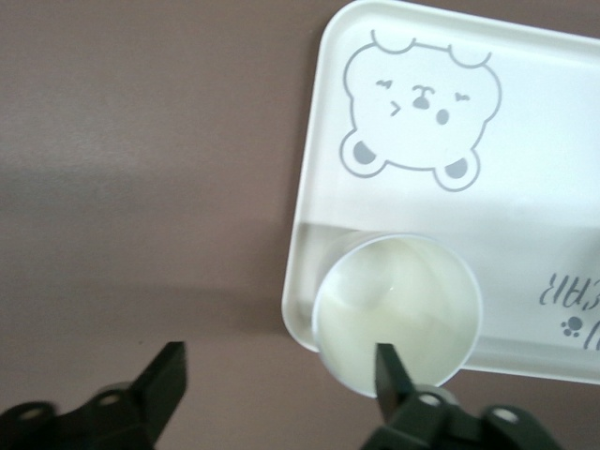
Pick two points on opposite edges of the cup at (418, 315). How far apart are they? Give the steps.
True span ≈ 7.8 cm
Endpoints: (312, 311), (480, 318)
Span in pixels = √((480 - 312)² + (318 - 311)²) = 168 px
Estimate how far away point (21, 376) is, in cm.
24.0
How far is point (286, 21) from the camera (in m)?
0.22
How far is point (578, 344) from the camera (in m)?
0.26
